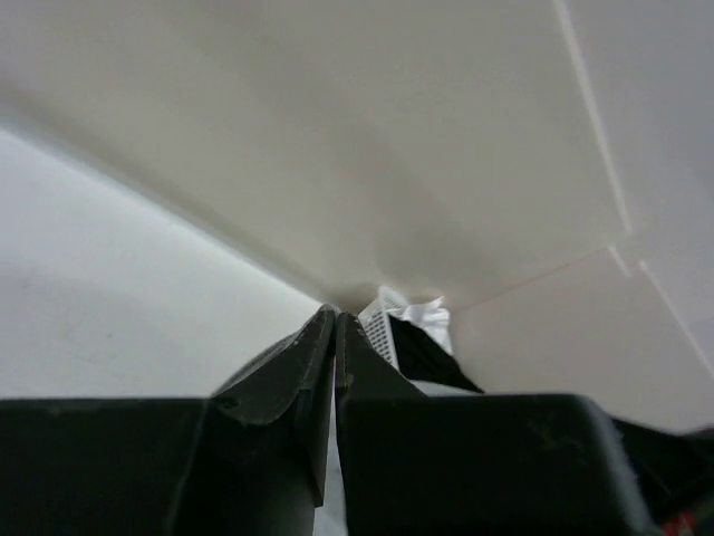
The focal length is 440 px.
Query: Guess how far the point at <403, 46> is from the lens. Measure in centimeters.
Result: 47.4
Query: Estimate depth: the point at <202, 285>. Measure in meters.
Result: 0.608
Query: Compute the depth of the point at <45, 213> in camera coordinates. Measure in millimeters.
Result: 464
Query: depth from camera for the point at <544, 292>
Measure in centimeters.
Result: 89.6
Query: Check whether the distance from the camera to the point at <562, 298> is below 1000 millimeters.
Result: yes
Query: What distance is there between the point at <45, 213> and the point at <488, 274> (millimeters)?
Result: 739
